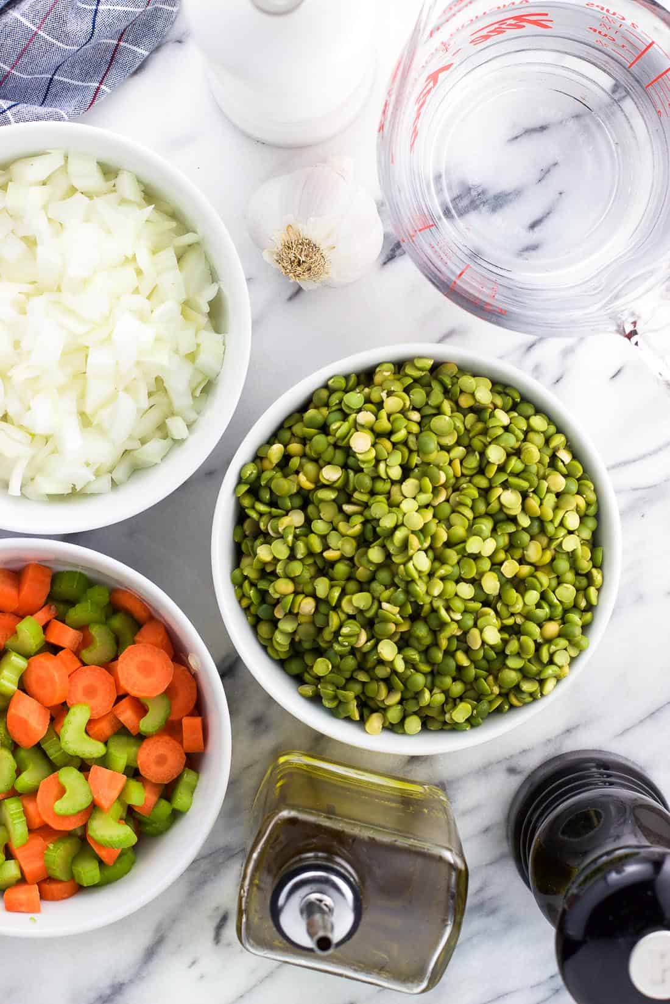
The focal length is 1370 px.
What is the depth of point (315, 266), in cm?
52.0
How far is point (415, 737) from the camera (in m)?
0.505
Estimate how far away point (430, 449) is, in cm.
48.7
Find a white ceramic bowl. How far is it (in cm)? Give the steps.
Location: (275, 672)
Edge pixels: (269, 693), (552, 395)
Size in pixels = √((552 − 269)² + (693 − 395)²) = 411 px
True size ≈ 15.2 cm
Depth = focal length × true size / size in pixels = 1370 × 15.2 / 411 = 50.7 cm
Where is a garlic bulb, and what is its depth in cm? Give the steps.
Location: (317, 225)
Edge pixels: (253, 196), (379, 252)
Size in pixels = √((379 − 253)² + (252 − 196)²) = 138 px
True size ≈ 5.2 cm
Depth = focal length × true size / size in pixels = 1370 × 5.2 / 138 = 51.6 cm
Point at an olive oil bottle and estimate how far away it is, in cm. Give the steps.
Location: (354, 874)
Edge pixels: (259, 789), (448, 960)
Size in pixels = √((448 − 259)² + (960 − 789)²) = 255 px
True size ≈ 9.5 cm
Depth = focal length × true size / size in pixels = 1370 × 9.5 / 255 = 51.0 cm
